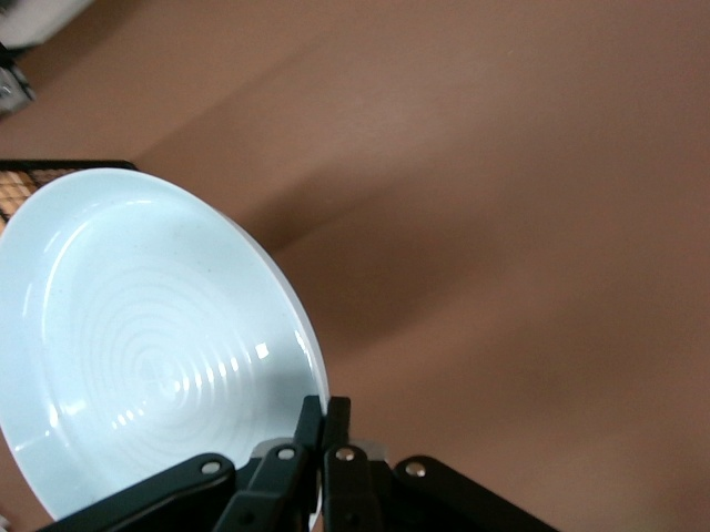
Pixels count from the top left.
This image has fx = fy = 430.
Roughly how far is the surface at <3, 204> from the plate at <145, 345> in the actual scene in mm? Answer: 259
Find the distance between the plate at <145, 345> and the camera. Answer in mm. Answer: 195
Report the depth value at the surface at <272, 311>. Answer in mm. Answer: 168
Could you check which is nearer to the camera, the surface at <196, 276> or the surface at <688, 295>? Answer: surface at <196, 276>
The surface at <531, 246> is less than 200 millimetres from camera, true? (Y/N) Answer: N
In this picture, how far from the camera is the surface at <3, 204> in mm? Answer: 347
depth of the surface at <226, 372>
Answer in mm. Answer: 185
